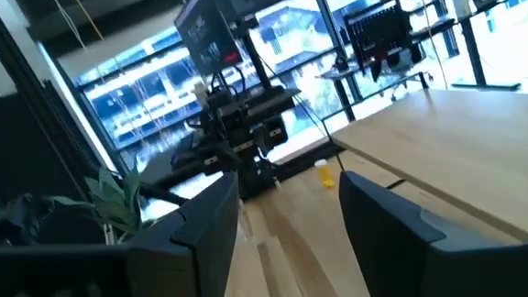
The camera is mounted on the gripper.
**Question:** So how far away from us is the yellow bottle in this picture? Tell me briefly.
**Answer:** That's 67.2 cm.

